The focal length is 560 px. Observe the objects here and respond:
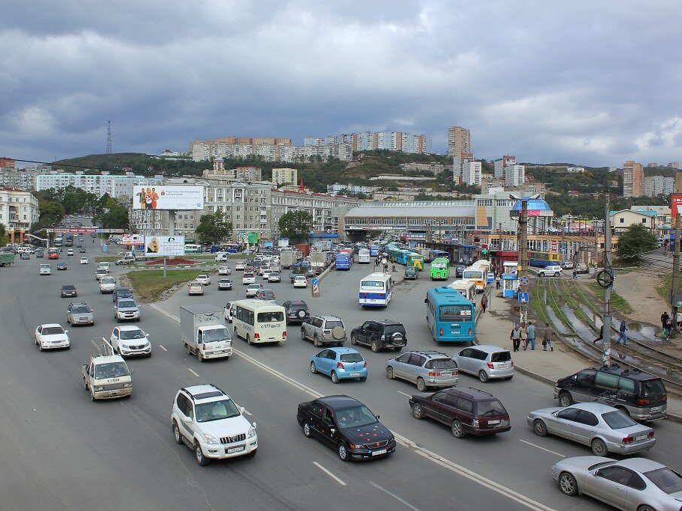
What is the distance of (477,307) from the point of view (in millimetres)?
41672

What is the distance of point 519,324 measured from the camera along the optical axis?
30.1m

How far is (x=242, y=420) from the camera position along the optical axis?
1295cm

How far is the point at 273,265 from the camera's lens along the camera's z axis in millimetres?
70877

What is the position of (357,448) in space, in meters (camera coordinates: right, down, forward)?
(0.36, 4.25, 12.32)

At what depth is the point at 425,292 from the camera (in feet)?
167

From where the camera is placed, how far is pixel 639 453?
44.0ft

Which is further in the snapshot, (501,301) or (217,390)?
(501,301)

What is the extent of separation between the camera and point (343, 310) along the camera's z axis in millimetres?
39281

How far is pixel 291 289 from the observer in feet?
174

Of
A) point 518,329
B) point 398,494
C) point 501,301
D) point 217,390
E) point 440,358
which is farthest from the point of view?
point 501,301

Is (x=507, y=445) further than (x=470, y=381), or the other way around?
(x=470, y=381)

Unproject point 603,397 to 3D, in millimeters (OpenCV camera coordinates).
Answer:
(7644, 4142, 16174)

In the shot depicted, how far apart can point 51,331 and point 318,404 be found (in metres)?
17.5

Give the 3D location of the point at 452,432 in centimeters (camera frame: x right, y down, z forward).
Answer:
(293, 464, 1466)

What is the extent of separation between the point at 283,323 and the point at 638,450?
659 inches

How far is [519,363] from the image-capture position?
78.2 feet

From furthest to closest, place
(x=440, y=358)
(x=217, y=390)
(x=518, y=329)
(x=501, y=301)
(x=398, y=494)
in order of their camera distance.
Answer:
(x=501, y=301) → (x=518, y=329) → (x=440, y=358) → (x=217, y=390) → (x=398, y=494)

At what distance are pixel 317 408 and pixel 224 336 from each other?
1042cm

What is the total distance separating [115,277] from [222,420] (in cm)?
5805

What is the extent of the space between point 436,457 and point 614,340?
2091cm

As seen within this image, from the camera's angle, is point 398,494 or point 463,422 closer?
point 398,494

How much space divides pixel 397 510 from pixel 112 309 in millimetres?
34650
